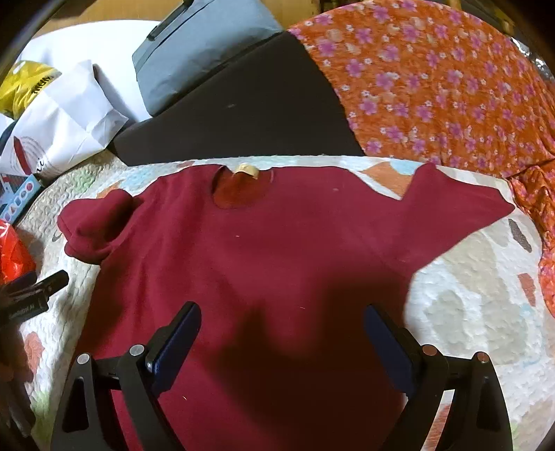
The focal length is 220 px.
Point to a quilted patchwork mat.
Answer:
(468, 312)

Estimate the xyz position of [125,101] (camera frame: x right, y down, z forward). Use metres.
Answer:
(-0.486, -0.418, 0.483)

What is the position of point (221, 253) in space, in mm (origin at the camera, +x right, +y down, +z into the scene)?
(-60, 29, 222)

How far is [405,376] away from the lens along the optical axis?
0.185 feet

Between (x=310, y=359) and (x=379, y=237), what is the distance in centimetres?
13.7

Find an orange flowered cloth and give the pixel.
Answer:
(451,95)

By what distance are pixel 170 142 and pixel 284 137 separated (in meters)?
0.266

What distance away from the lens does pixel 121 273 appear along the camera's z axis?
21.5 centimetres

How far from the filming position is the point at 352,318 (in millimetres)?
167

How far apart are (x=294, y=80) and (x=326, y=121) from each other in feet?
0.315

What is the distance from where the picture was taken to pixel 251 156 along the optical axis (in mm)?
416

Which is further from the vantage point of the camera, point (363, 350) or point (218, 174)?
point (218, 174)

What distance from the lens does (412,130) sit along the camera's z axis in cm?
32.8

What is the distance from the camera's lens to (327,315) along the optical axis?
0.172 meters

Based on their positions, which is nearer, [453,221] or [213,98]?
[453,221]

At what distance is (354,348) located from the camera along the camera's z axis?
0.489 ft

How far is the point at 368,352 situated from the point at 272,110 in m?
0.395

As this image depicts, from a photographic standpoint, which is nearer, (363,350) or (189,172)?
(363,350)

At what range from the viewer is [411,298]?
17.9 cm
